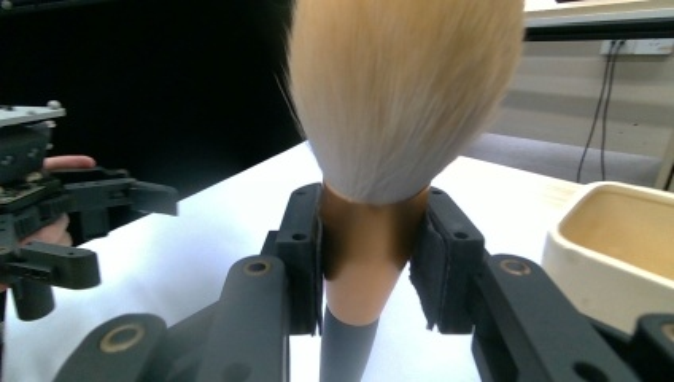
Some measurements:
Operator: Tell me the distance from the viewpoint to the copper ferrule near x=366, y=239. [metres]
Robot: approx. 0.083 m
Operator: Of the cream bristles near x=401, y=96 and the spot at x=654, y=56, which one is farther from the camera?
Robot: the spot at x=654, y=56
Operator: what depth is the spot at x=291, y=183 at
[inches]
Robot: approx. 20.7 in
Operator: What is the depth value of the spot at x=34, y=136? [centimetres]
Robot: approx. 24.2 cm
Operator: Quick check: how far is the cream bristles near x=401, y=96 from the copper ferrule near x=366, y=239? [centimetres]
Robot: approx. 3.7 cm
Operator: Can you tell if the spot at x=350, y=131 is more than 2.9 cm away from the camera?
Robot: yes
